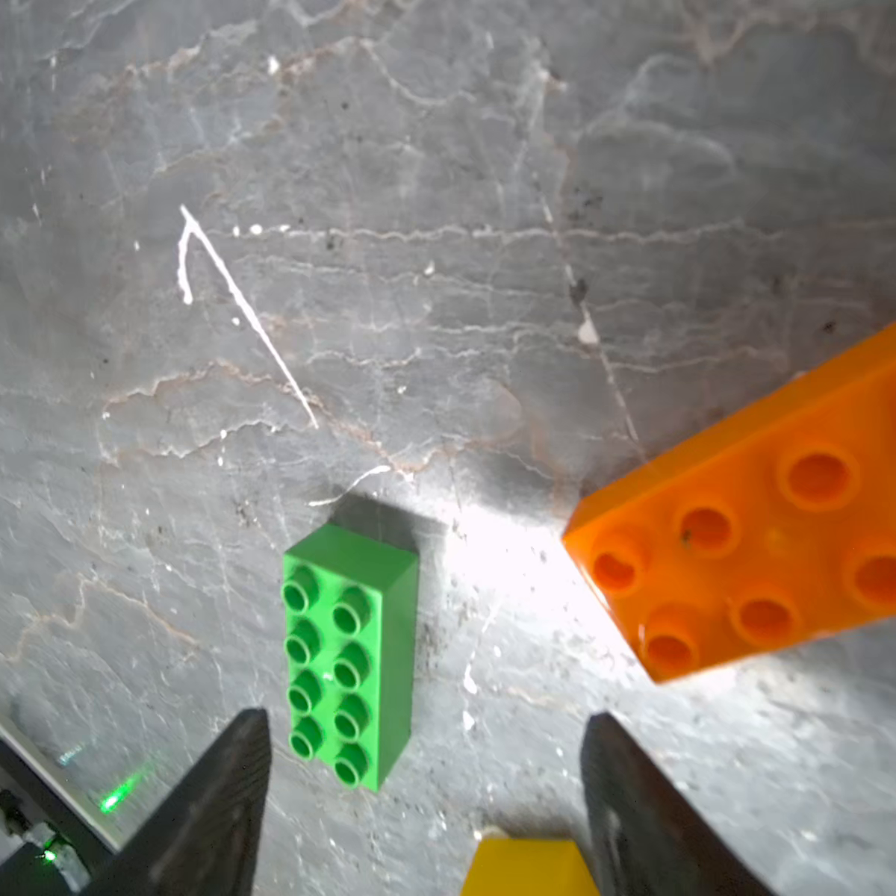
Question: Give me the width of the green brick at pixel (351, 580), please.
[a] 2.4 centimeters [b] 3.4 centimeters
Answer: b

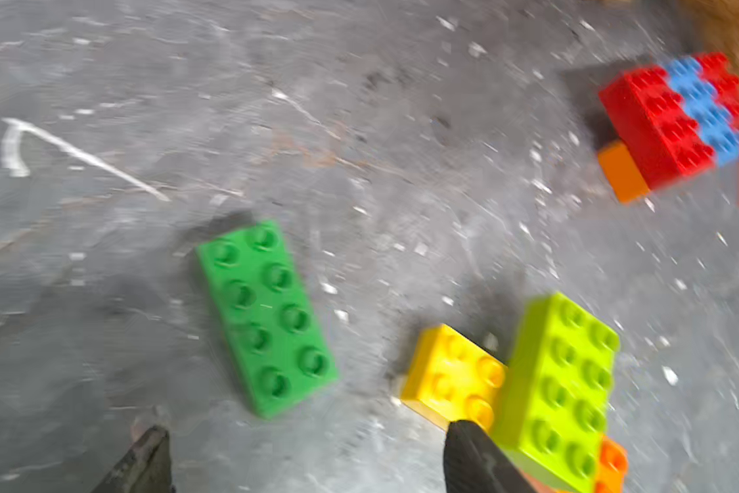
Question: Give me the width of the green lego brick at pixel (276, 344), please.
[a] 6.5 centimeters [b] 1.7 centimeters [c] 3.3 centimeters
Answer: c

